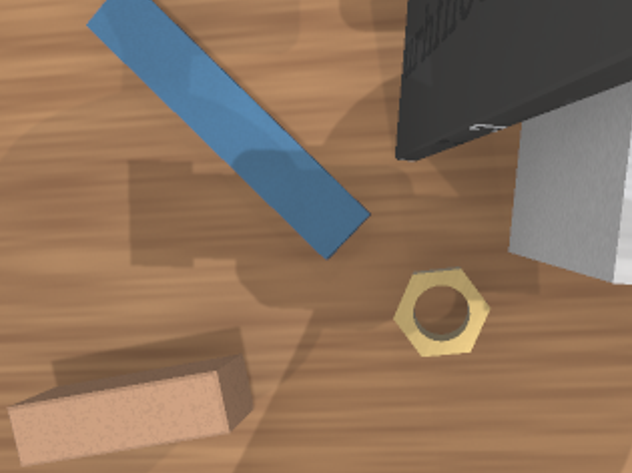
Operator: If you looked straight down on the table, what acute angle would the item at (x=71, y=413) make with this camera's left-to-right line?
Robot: around 11°
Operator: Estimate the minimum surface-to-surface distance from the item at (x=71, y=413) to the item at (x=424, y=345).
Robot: around 4.0 centimetres
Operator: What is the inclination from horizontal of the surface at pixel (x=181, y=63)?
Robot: around 0°
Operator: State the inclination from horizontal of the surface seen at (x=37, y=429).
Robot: around 0°
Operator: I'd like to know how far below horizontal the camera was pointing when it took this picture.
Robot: around 80°
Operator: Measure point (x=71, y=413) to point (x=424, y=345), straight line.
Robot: around 8.2 centimetres
